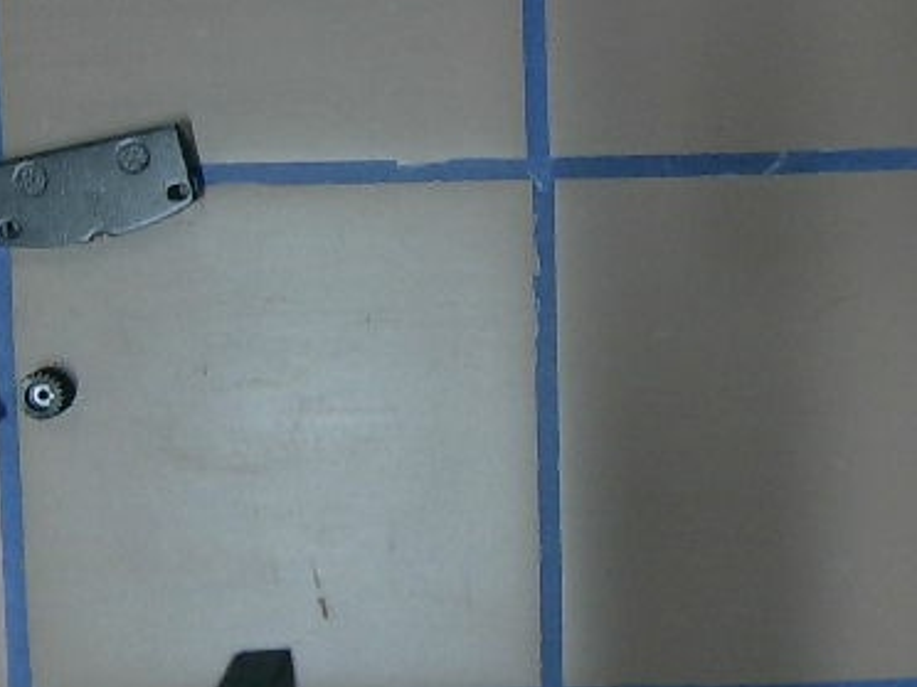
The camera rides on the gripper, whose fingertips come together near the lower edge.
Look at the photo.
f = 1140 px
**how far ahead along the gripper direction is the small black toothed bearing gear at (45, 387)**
About 33.3 cm.

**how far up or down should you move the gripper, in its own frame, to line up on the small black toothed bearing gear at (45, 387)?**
Down 3.7 cm.

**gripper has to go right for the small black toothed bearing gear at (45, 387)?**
No.

